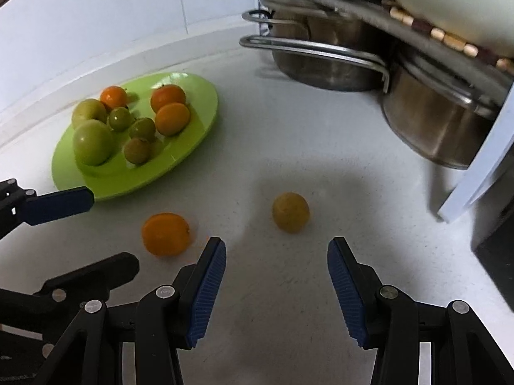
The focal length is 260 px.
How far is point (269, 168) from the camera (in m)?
0.23
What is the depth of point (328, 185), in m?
0.22
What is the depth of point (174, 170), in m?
0.23
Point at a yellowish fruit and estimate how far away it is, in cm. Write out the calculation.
Pixel: (290, 211)
Edges: (291, 192), (291, 234)
Span in pixels = 234 - 192 = 42 px
Physical span ≈ 3.0 cm
Distance = focal length × physical span / span in pixels = 260 × 3.0 / 42 = 18.6 cm
